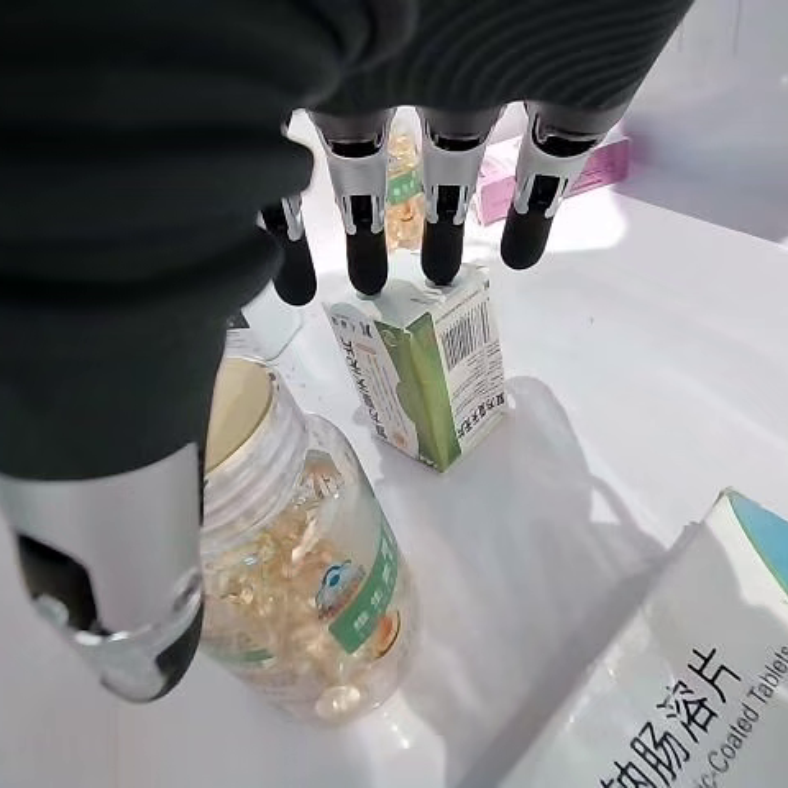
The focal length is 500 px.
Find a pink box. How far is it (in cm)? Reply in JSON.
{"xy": [608, 164], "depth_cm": 34.4}
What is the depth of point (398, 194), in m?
0.333
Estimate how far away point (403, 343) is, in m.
0.156
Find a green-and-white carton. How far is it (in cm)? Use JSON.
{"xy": [417, 343], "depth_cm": 15.6}
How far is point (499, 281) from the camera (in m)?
0.283
